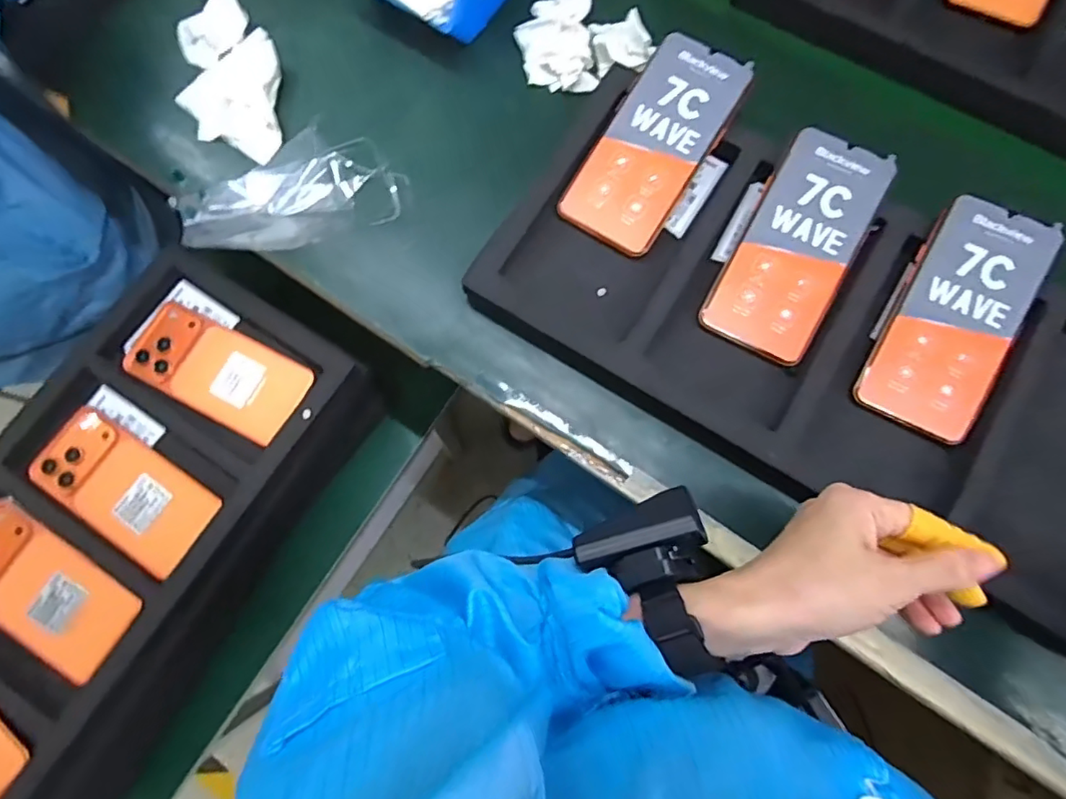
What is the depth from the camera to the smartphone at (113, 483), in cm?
49.4
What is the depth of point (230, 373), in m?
0.514
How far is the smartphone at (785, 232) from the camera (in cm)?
41.0
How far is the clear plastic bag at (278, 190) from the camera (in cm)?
44.8
